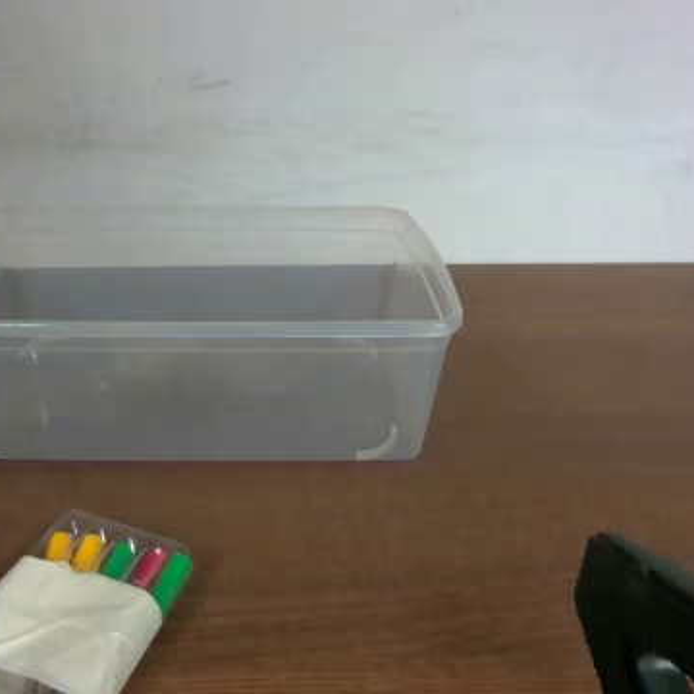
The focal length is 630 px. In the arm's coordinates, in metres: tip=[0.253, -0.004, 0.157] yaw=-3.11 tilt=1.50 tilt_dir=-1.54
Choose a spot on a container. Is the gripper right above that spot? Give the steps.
Container: at (99, 334)
Going straight down, the gripper lands: below the picture
Error right in the picture ≈ -0.094 m
Error up in the picture ≈ 0.211 m
Picture right, in the arm's axes = (cos(yaw), sin(yaw)) = (cos(-3.11), sin(-3.11)) = (-1.000, -0.032)
Picture up, in the arm's axes = (-sin(yaw), cos(yaw)) = (0.032, -1.000)
Move = error right × picture right + error up × picture up = -0.094 × (-1.000, -0.032) + 0.211 × (0.032, -1.000) = (0.101, -0.208) m
Goal = tip + move = (0.253, -0.004) + (0.101, -0.208) = (0.354, -0.212) m
Distance to move = √(0.101² + (-0.208)²) = 0.231 m
Lined up (within 0.02 m)? 0.231 ≥ 0.02, so no
